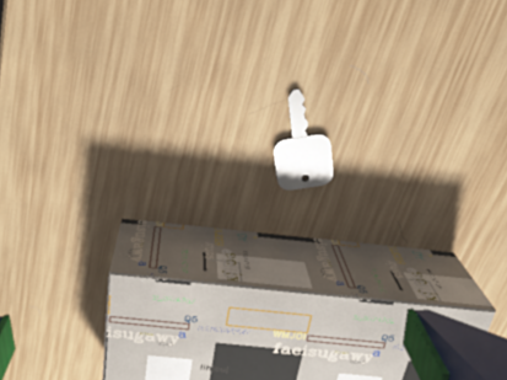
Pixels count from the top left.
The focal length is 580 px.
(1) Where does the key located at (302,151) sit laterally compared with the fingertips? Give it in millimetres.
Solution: 48 to the right
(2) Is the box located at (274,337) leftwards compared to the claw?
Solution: no
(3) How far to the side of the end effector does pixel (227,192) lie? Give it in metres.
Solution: 0.013 to the right
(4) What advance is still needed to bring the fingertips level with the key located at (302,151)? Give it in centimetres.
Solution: 16.3
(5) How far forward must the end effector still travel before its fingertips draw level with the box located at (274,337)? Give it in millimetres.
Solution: 120
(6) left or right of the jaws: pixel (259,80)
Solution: right
